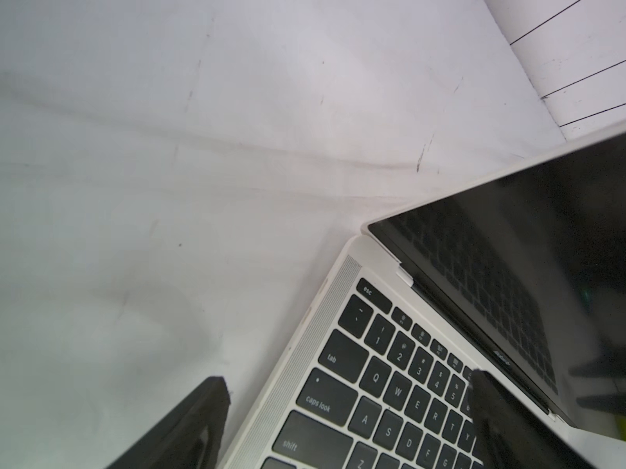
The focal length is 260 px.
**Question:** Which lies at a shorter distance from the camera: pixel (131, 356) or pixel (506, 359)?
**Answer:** pixel (131, 356)

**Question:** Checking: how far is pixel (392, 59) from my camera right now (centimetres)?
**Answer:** 15.7 cm

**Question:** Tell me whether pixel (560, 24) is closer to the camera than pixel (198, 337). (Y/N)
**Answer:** N

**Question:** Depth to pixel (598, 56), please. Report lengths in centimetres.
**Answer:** 20.7 cm

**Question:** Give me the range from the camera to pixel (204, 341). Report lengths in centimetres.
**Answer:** 10.6 cm

